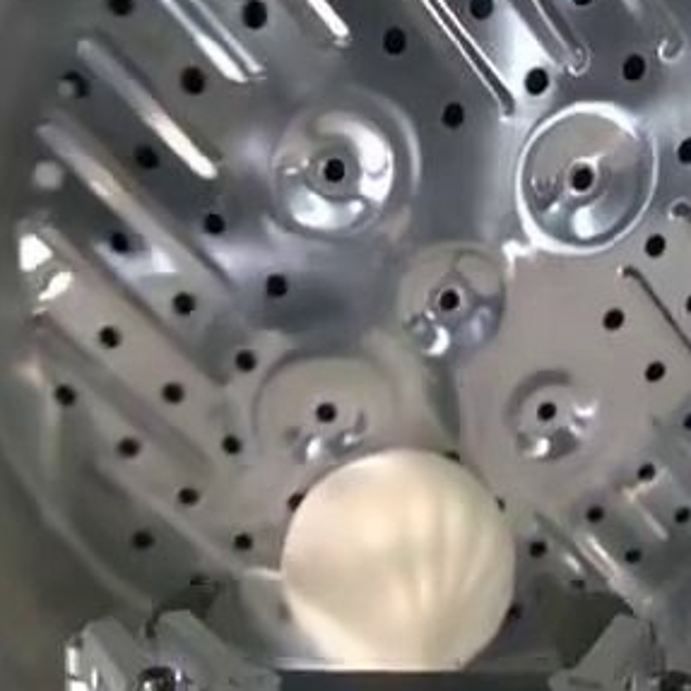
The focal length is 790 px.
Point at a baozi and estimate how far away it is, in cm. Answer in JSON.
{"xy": [396, 559], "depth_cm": 23.8}
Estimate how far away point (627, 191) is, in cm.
23.2
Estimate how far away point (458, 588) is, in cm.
24.1
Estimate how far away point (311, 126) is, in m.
0.22
